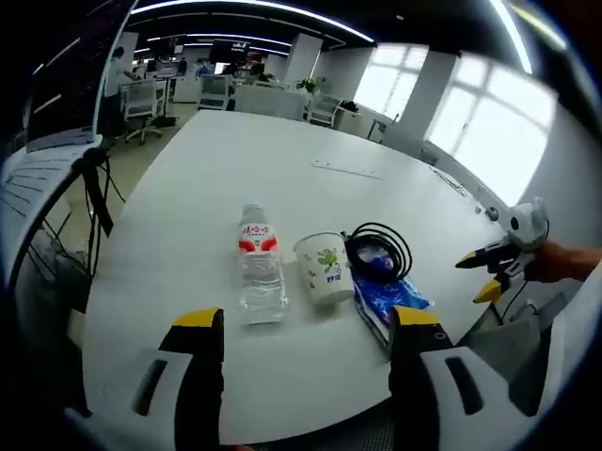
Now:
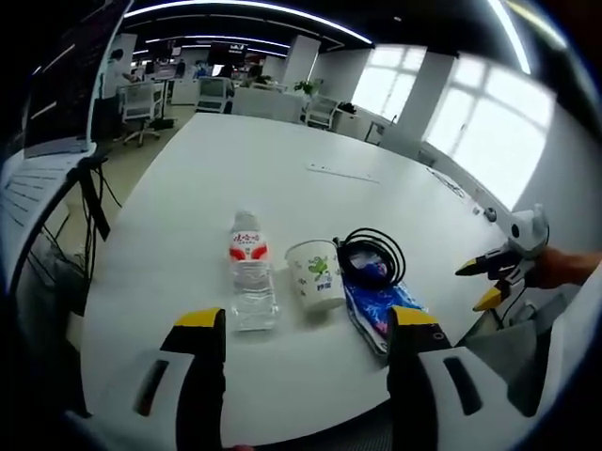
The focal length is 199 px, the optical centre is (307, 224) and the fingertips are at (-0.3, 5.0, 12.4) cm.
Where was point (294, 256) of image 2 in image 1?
[303, 248]
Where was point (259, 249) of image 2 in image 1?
[269, 241]
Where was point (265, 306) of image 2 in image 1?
[275, 299]
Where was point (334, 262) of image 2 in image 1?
[343, 255]
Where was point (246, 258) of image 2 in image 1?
[256, 250]
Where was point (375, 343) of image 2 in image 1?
[384, 336]
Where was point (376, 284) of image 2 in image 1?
[383, 277]
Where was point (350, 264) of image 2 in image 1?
[358, 258]
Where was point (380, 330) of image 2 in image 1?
[387, 323]
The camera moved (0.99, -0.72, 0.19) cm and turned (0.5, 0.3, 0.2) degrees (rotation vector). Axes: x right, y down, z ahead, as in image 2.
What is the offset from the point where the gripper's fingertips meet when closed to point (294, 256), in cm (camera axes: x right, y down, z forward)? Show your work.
Same point in image 1: (303, 248)
Lens distortion: small
Corrected for the turn = (303, 248) rotated by (-0.5, -0.3, -0.2) degrees = (302, 250)
Disparity in x = 302 - 294 = 8 px, too small to triangulate
Depth: about 24.8 cm
Right of the camera = (x - centre x) * depth / focal length = (294 - 307) * 24.8 / 199 = -1.6 cm
Down from the camera = (y - centre y) * depth / focal length = (256 - 224) * 24.8 / 199 = 4.0 cm
Offset = (right, down, depth) - fingertips = (-1.6, 4.0, 24.8) - (-0.3, 5.0, 12.4) = (-1.3, -1.0, 12.4) cm
Between the fingers? no
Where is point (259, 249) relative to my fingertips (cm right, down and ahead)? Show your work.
Same point in image 1: (269, 241)
Lens distortion: small
Corrected for the turn = (269, 241) rotated by (-0.5, -0.3, -0.2) degrees = (268, 243)
Disparity in x = 268 - 259 = 9 px, too small to triangulate
Depth: about 22.5 cm
Right of the camera = (x - centre x) * depth / focal length = (259 - 307) * 22.5 / 199 = -5.4 cm
Down from the camera = (y - centre y) * depth / focal length = (249 - 224) * 22.5 / 199 = 2.8 cm
Offset = (right, down, depth) - fingertips = (-5.4, 2.8, 22.5) - (-0.3, 5.0, 12.4) = (-5.1, -2.2, 10.1) cm
Between the fingers? no
